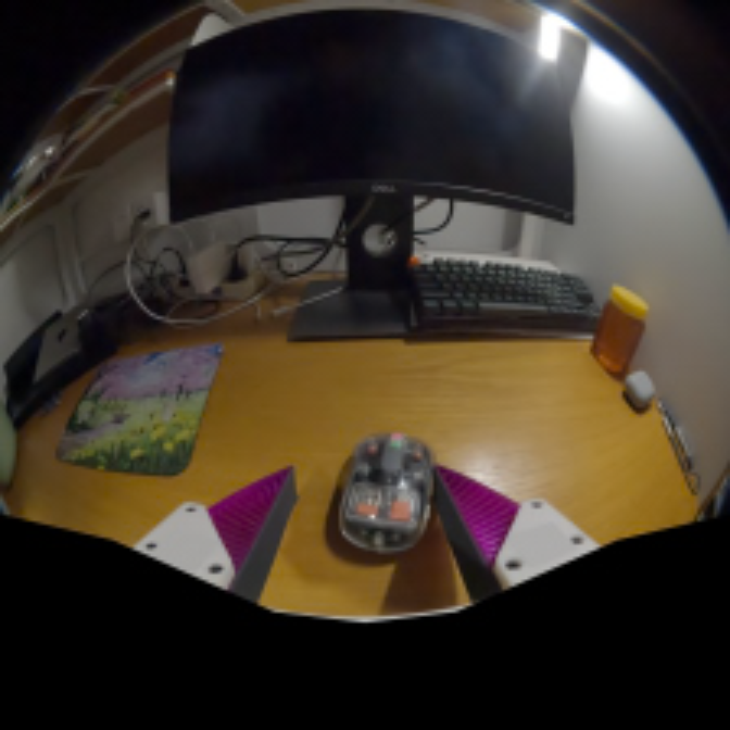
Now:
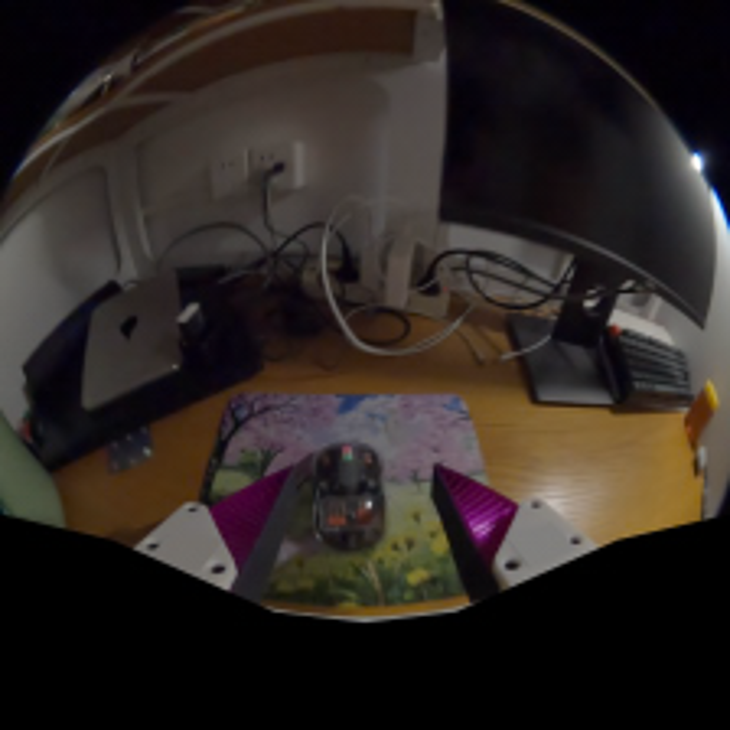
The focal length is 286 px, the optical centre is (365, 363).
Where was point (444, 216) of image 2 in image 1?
[173, 218]
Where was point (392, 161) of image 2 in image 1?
hidden
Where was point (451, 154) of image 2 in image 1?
[171, 181]
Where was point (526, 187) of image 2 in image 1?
[213, 175]
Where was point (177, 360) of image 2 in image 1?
[77, 346]
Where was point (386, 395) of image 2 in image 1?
[174, 350]
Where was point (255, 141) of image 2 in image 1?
[137, 196]
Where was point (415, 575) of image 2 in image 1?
[136, 451]
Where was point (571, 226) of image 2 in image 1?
[255, 181]
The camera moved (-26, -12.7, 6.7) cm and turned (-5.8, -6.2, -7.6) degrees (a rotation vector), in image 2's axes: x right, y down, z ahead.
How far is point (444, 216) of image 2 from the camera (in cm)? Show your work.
Same point in image 1: (173, 218)
Lens distortion: too large to triangulate
Depth ≈ 20.8 cm
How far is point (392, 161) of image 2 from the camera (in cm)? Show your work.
Same point in image 1: hidden, so can't triangulate
Depth ≈ 37.8 cm
